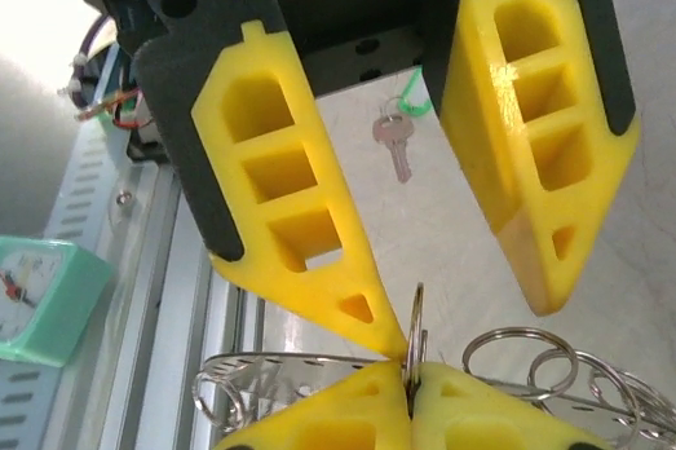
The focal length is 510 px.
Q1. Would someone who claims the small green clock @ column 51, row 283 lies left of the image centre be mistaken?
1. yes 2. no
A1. 2

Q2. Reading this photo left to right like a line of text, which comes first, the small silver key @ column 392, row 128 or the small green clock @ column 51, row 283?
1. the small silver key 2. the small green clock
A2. 2

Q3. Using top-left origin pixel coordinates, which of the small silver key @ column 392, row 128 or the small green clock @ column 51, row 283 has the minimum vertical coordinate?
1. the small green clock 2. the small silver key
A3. 2

